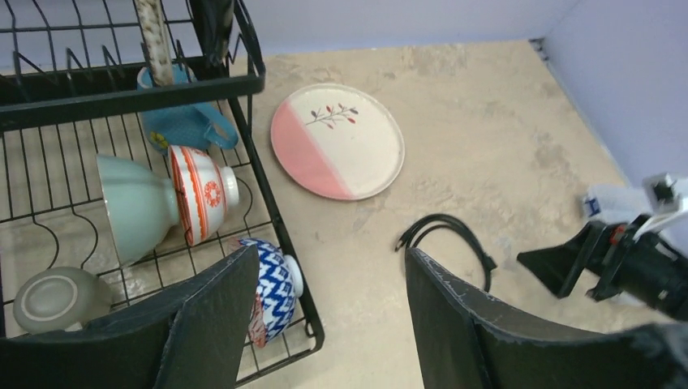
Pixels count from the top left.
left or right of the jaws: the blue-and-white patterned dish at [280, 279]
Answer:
Left.
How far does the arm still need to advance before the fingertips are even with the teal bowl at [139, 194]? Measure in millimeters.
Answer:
I'd say 140 millimeters.
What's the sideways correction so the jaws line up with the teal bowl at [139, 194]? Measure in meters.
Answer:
Should be 0.190 meters to the left.
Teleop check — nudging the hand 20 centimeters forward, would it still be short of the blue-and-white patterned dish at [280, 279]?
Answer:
nope
